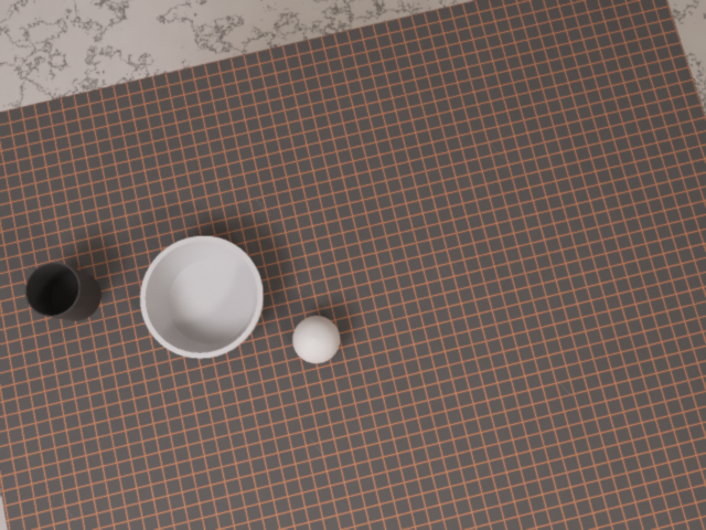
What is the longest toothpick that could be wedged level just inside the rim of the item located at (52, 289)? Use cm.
4.7 centimetres
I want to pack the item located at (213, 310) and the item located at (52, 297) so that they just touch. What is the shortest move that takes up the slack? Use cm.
5.1 centimetres
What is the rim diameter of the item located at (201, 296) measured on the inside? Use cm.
10.1 centimetres
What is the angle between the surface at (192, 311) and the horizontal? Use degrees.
0°
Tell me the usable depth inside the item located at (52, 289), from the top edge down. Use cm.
5.4 centimetres
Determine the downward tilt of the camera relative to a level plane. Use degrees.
81°
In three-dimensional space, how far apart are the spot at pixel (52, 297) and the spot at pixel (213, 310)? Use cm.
15.6 centimetres
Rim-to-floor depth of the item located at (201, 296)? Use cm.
4.2 centimetres
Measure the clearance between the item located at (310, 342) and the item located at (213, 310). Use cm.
3.4 centimetres
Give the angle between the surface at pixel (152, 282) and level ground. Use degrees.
81°
